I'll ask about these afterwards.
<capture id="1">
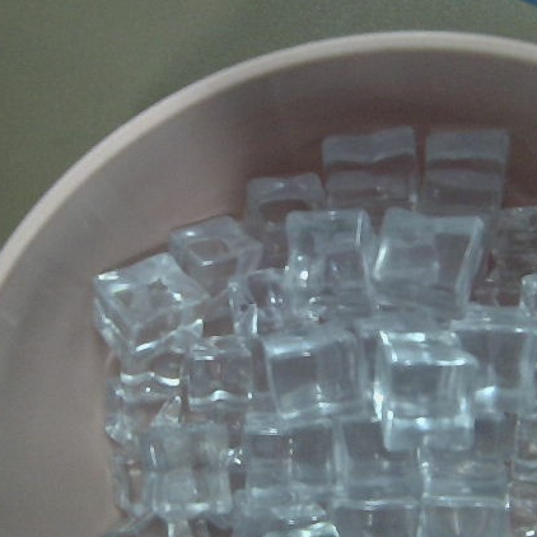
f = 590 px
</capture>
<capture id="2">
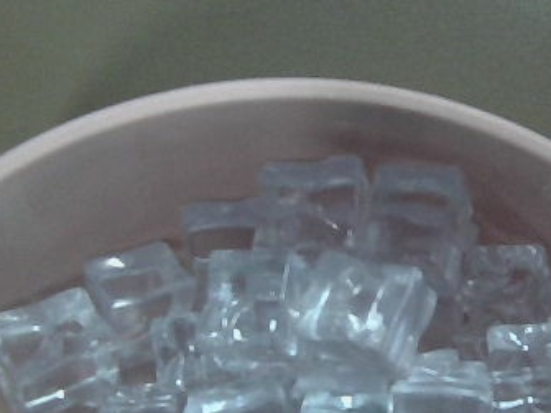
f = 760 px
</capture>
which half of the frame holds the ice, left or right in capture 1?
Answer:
Right.
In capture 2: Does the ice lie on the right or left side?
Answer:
Left.
